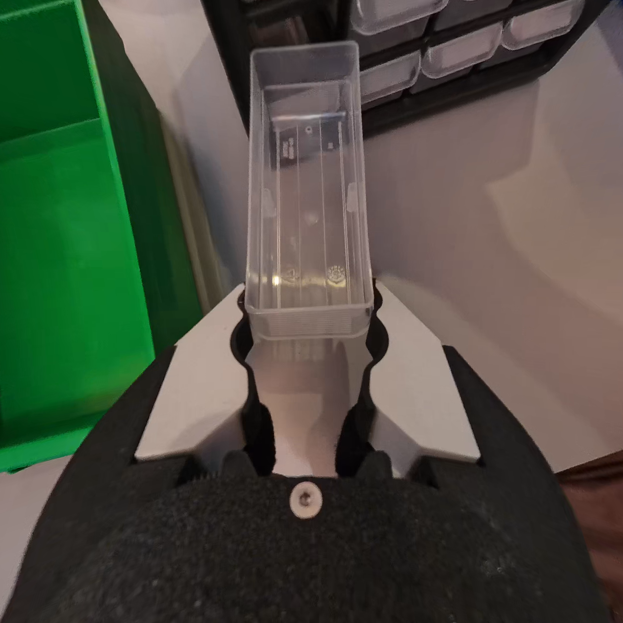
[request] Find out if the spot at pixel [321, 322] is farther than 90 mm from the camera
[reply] yes
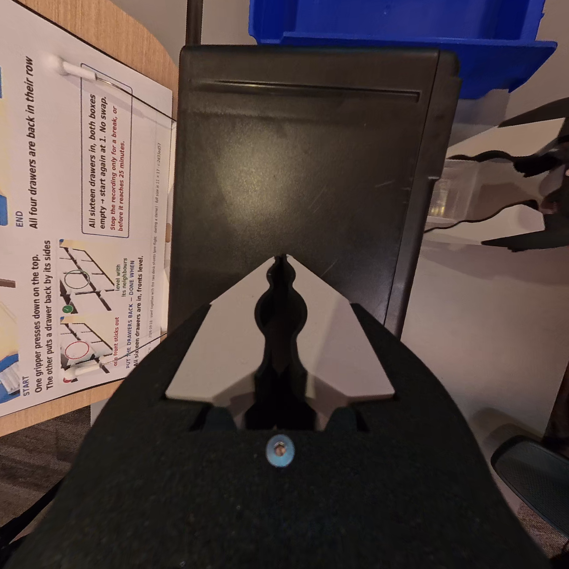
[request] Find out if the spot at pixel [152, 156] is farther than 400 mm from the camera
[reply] no
